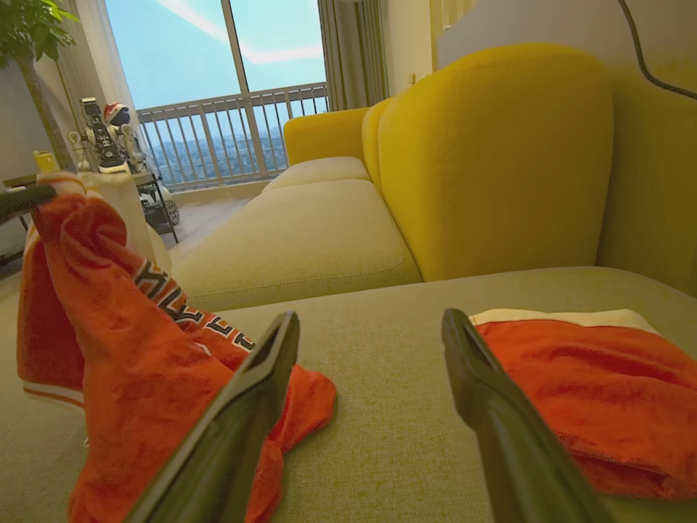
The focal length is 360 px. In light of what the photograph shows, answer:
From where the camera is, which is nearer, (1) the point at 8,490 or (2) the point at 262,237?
(1) the point at 8,490

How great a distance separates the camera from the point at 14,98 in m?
2.863

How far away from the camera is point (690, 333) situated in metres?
0.316

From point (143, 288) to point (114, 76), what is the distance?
4.326 metres

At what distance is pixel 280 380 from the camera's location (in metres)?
0.084

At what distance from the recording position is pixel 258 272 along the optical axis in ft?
2.327

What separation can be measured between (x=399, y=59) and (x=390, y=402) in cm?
271.9

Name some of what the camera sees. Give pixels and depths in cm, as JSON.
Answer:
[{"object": "garment", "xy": [133, 342], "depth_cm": 23.4}]

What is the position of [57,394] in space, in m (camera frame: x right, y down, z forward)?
(-0.217, 0.099, 0.264)

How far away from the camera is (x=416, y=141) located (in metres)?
0.667

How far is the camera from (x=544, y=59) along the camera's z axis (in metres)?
0.535

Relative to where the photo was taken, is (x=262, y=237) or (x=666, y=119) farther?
(x=262, y=237)

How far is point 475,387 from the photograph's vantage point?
74mm

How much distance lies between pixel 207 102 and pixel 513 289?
4101mm

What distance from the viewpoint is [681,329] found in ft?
1.067

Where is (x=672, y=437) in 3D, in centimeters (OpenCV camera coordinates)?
(18.1, 9.8, 17.9)

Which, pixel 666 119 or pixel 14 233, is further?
pixel 14 233

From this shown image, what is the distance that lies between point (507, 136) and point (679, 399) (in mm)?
446
